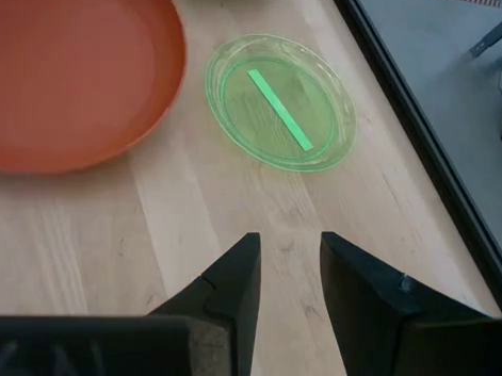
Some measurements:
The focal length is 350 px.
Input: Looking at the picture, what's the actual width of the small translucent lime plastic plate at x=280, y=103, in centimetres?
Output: Around 16.4 centimetres across.
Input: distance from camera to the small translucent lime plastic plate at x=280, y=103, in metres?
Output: Maybe 0.339 metres.
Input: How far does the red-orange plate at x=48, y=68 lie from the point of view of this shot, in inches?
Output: About 10.4 inches.
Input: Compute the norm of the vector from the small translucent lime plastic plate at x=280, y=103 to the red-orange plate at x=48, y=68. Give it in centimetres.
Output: Around 20.0 centimetres, point to point.
